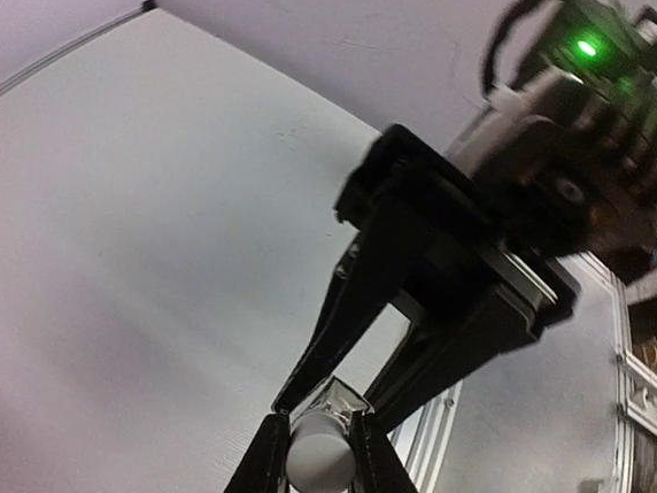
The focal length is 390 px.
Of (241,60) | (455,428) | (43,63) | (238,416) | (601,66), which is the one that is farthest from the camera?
(241,60)

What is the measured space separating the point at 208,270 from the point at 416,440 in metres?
0.316

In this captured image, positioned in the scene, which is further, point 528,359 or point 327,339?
point 528,359

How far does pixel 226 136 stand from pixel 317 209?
0.177 metres

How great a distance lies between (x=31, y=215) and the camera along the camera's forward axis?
374 millimetres

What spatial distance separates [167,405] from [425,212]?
0.339 meters

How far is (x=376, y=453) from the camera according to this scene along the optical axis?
7.5 centimetres

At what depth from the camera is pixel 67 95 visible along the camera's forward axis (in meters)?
0.473

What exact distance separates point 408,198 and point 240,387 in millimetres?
330

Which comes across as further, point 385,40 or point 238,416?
point 385,40

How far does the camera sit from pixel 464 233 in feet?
0.414

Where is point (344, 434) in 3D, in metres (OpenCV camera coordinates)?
(0.004, 0.042, 0.081)

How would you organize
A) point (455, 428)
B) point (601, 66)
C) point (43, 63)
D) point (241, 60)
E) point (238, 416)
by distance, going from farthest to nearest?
point (241, 60)
point (43, 63)
point (455, 428)
point (238, 416)
point (601, 66)

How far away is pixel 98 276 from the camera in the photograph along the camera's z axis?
0.380m

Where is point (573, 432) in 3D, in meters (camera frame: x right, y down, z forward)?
(0.408, 0.315, 0.516)

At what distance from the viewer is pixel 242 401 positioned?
0.381 meters

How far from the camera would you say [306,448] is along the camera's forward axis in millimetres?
75

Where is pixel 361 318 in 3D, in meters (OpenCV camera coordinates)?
(0.010, 0.023, 0.121)

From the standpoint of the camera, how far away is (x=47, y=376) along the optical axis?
306 millimetres

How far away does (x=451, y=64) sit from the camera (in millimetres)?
592

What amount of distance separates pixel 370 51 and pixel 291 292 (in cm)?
44.8

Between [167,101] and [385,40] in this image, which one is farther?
[385,40]

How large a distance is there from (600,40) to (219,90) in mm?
594
